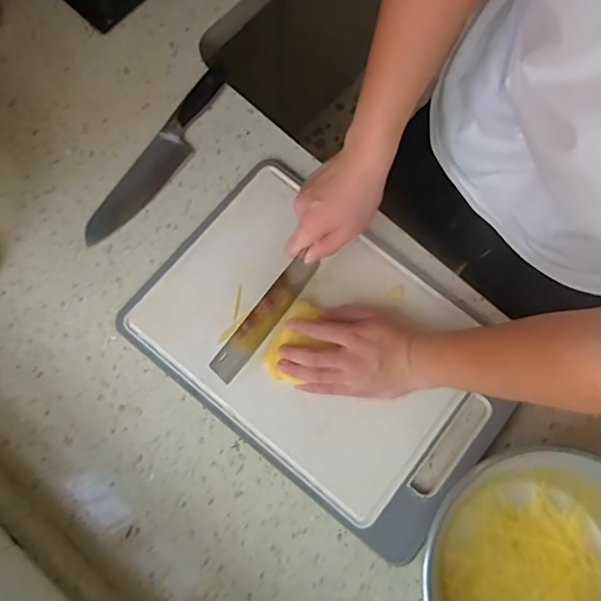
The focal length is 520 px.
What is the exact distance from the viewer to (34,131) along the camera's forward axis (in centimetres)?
66.9

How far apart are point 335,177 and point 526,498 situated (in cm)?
40.0

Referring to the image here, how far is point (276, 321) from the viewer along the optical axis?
0.592 meters

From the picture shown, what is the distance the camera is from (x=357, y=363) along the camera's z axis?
549mm

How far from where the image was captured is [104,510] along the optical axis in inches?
22.13

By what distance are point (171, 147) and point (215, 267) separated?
6.97 inches

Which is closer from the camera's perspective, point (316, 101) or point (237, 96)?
point (237, 96)

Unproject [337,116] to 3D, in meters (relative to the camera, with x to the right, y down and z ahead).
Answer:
(0.109, -0.534, 1.499)

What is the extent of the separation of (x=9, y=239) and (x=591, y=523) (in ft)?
2.441

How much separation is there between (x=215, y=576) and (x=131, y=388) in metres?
0.226

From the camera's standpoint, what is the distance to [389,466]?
578mm

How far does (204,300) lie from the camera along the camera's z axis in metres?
0.610

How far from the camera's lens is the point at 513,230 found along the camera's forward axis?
58.6 cm

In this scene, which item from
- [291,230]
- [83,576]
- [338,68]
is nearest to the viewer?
[83,576]

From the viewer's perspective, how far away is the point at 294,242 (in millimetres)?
535

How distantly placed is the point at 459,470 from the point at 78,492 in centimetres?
42.2

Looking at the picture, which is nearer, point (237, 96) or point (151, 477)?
point (151, 477)

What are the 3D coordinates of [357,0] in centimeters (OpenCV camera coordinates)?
(13.9, -72.6, 124.6)

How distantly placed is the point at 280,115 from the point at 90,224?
84.1 cm

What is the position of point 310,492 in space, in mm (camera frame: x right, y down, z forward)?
(11, 214, 575)

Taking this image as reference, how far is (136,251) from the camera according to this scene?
2.089 ft

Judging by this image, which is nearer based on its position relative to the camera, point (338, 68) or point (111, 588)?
point (111, 588)

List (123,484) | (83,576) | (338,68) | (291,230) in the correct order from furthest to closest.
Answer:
(338,68), (291,230), (123,484), (83,576)
